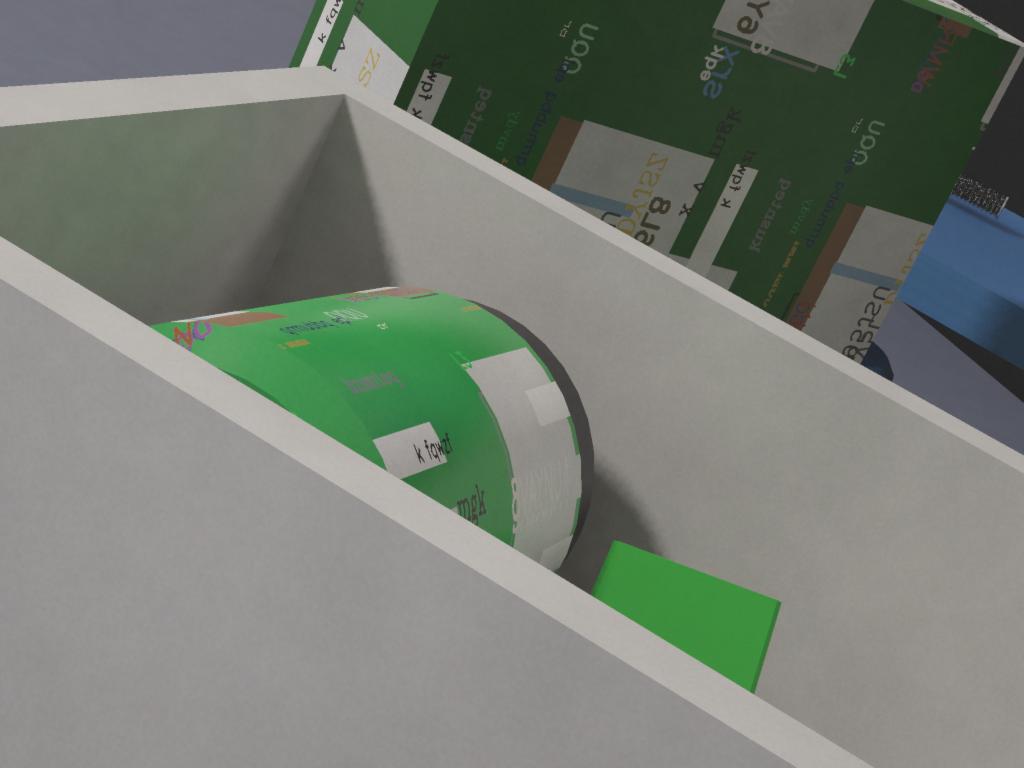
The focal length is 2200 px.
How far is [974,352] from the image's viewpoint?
4.309 metres

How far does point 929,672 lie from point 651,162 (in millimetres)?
169

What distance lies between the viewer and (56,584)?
31.7 centimetres

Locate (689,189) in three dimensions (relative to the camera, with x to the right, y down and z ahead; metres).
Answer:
(0.047, -0.052, 0.583)

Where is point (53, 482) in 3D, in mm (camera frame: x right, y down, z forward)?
(-66, 14, 314)

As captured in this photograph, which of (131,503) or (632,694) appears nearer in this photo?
(632,694)

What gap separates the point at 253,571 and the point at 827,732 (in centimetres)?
20.6

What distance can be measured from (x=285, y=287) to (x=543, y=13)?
0.095 m

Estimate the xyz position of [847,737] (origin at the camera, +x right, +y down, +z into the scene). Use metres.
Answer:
(0.072, 0.076, 0.474)

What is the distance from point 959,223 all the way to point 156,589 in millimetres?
552

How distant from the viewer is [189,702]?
31.2cm

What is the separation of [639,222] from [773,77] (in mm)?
52

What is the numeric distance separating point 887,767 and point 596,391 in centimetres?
10.2

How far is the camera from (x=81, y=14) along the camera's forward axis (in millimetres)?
3789

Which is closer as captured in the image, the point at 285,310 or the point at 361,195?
the point at 285,310

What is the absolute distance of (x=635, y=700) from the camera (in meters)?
0.286

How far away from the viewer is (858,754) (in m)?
0.473

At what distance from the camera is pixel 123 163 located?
0.417 meters

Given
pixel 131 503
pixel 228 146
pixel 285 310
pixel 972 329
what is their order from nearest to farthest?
pixel 131 503
pixel 285 310
pixel 228 146
pixel 972 329

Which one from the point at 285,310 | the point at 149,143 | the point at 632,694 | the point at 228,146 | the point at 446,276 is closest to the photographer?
the point at 632,694

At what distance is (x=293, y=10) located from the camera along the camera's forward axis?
14.840 feet

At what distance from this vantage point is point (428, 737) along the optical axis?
0.298 meters
